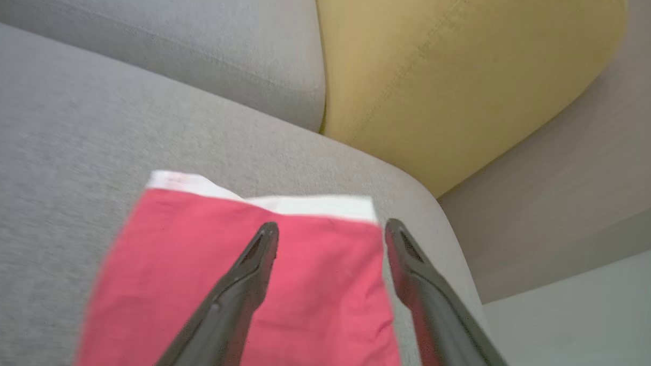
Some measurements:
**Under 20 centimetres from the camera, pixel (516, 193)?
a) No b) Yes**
a

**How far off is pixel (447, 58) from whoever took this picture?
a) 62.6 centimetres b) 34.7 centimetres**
b

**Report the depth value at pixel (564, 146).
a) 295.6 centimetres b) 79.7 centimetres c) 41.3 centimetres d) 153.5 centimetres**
c

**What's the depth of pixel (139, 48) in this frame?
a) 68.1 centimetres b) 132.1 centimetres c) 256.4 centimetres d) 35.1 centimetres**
d

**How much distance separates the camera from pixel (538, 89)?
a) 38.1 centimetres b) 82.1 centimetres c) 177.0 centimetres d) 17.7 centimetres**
a

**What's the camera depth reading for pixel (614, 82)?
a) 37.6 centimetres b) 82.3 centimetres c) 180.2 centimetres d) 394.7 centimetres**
a

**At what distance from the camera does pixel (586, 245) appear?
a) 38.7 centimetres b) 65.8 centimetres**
a

